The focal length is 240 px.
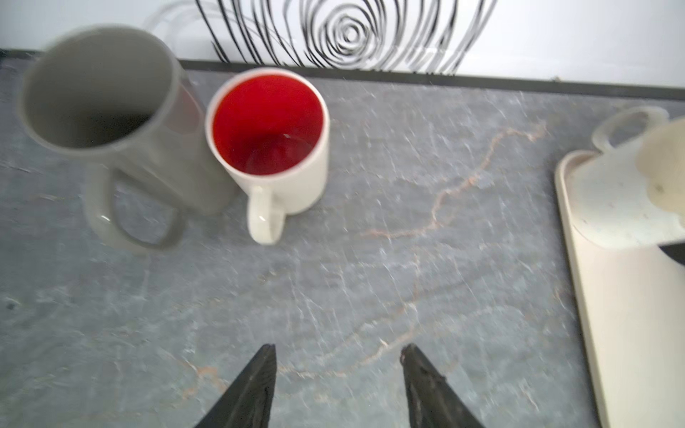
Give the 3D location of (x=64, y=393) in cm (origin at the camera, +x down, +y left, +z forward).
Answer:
(12.8, 21.6, 18.7)

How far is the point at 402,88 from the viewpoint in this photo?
285 mm

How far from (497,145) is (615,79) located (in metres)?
0.225

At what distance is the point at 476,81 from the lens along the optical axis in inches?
12.17

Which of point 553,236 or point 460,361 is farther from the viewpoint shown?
point 553,236

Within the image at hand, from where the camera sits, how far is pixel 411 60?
308 millimetres

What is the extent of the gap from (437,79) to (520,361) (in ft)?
0.987

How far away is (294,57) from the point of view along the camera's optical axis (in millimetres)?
303

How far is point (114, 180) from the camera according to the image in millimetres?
133

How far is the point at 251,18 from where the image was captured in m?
0.268

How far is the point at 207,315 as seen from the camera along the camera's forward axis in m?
0.208

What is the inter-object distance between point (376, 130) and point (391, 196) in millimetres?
74

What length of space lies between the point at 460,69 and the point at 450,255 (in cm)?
24.0

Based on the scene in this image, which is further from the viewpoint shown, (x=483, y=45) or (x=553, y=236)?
(x=483, y=45)

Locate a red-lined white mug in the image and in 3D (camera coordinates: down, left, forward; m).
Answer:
[270,125], at (-0.081, 0.066, 0.227)

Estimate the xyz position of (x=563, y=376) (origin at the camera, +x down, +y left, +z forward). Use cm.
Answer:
(13.0, -19.6, 21.1)

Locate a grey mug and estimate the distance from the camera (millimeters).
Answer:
[104, 92], 157 millimeters

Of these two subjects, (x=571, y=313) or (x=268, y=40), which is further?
(x=268, y=40)

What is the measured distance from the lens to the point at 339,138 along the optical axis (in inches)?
10.30
